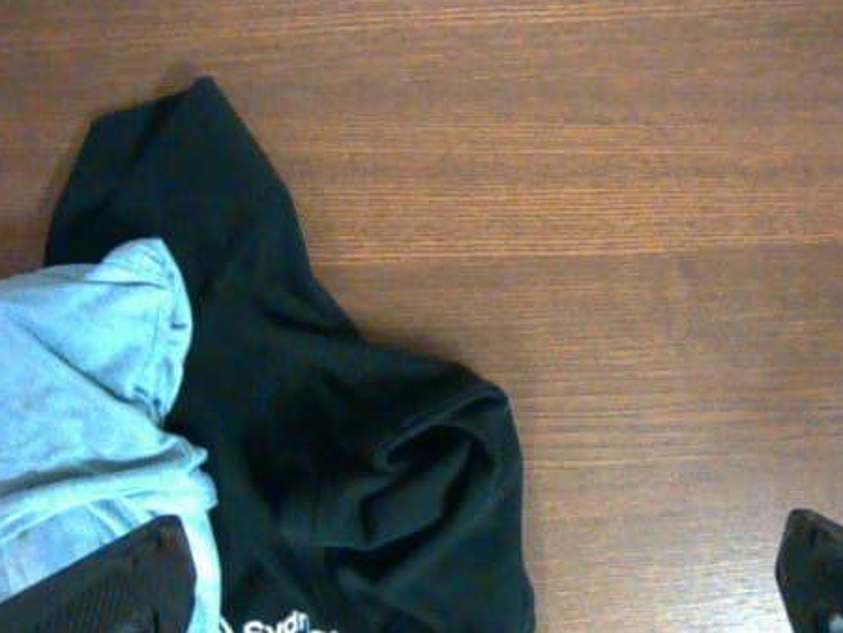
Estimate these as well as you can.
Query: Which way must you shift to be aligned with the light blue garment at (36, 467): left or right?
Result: left
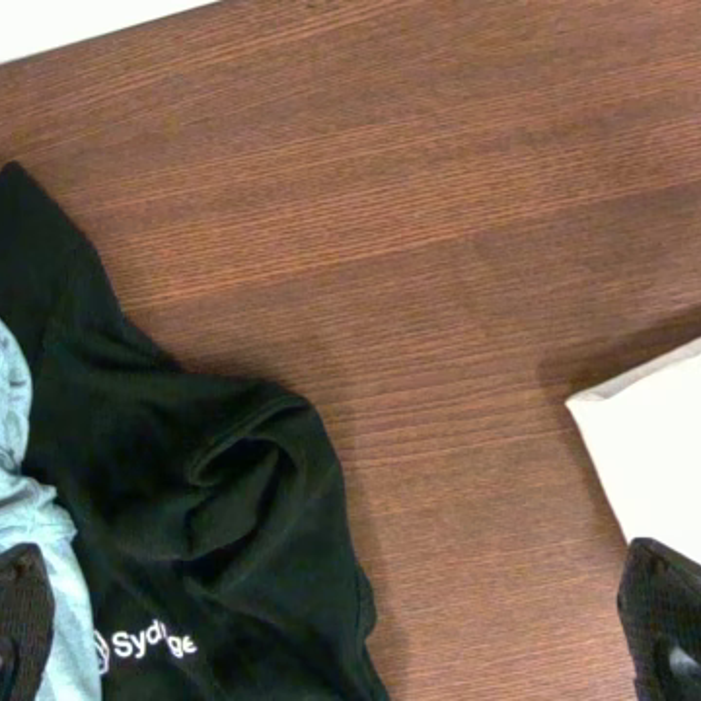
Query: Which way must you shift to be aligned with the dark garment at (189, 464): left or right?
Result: left
